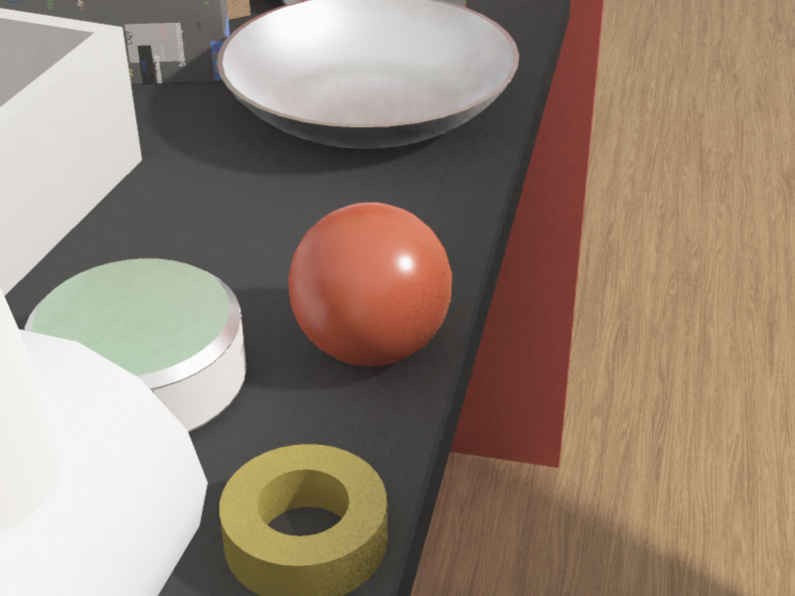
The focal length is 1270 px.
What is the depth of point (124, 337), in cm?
49.0
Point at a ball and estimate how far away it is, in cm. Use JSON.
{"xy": [370, 284], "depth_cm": 48.6}
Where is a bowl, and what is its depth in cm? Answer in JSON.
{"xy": [368, 69], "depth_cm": 74.0}
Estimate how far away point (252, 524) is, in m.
0.43
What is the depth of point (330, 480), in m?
0.45
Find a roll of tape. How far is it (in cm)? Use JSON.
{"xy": [308, 556], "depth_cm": 42.1}
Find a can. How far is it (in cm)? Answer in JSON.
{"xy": [156, 330], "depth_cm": 49.3}
